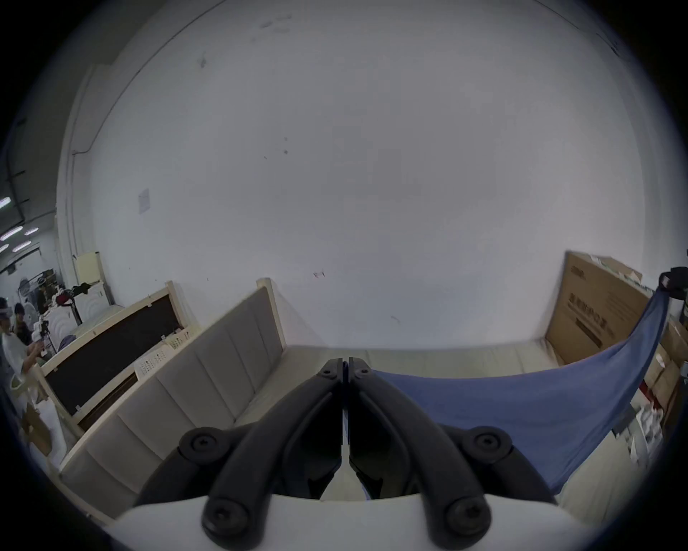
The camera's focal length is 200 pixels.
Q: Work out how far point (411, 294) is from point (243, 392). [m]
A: About 0.809 m.
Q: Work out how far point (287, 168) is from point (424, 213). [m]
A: About 0.595 m.
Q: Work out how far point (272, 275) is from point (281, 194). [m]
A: About 0.382 m.
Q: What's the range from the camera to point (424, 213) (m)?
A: About 0.729 m.
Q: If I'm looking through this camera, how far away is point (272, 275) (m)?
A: About 0.948 m.
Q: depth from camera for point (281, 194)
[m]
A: About 0.812 m.
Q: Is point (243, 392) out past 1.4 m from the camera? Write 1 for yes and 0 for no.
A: 0
